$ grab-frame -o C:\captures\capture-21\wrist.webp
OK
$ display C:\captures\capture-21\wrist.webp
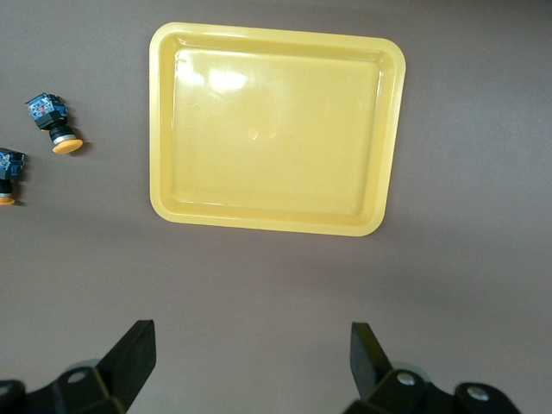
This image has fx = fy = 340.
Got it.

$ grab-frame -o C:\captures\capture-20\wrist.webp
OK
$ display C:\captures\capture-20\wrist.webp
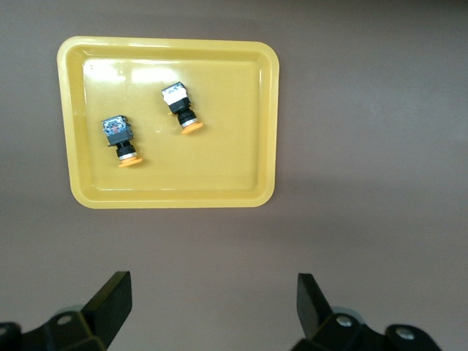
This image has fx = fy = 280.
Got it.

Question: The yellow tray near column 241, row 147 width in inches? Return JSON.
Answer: {"result_in": 13.1}

